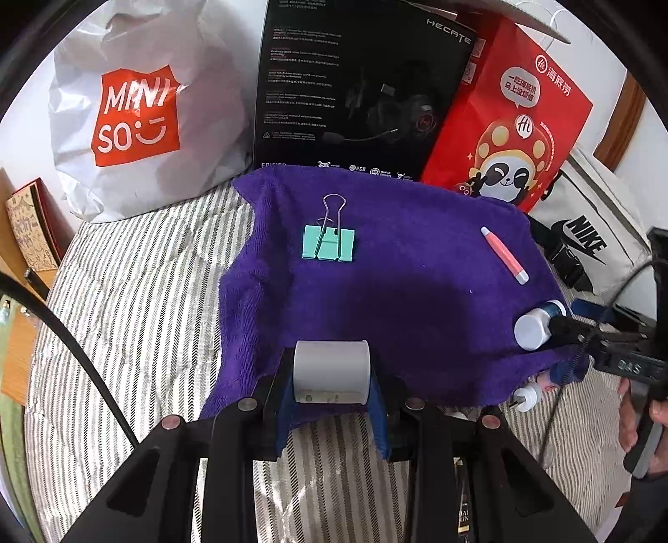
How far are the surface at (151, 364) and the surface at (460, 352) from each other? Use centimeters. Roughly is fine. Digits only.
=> 24
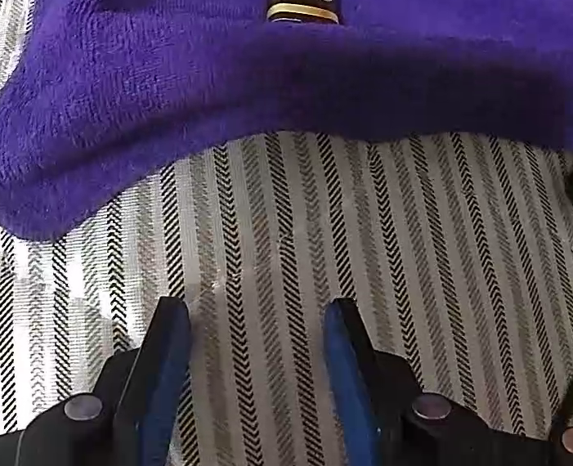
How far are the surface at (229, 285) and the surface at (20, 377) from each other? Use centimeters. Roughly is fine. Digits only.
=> 6
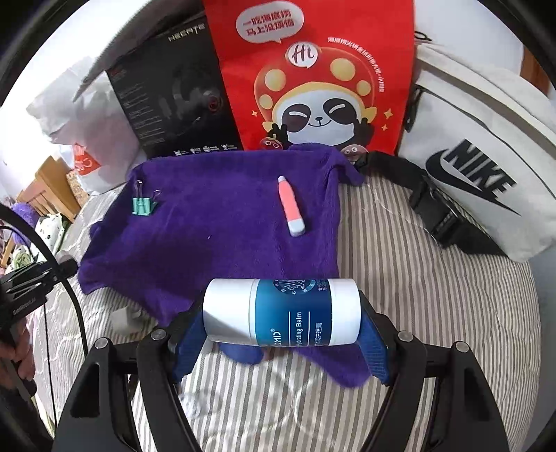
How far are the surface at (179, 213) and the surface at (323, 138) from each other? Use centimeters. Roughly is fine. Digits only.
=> 22
